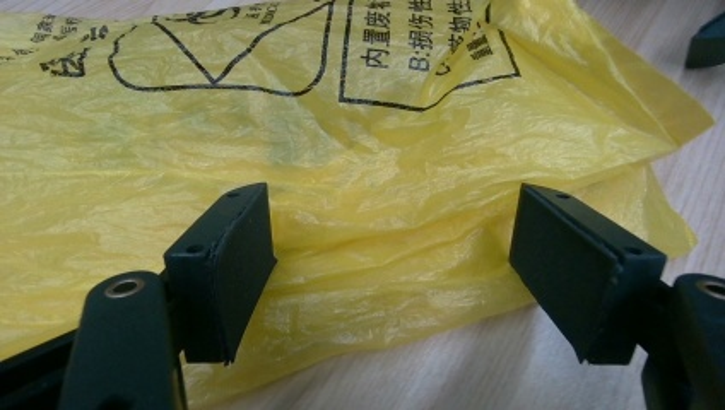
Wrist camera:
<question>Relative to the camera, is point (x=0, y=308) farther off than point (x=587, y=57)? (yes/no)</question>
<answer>no</answer>
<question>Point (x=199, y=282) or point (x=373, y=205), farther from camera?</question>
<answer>point (x=373, y=205)</answer>
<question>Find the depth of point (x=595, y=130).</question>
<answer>about 9.2 centimeters</answer>
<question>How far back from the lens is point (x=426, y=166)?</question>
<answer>about 9.7 centimeters</answer>
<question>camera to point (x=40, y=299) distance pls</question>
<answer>about 8.2 centimeters</answer>
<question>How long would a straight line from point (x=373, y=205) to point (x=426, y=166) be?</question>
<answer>about 1.7 centimeters</answer>
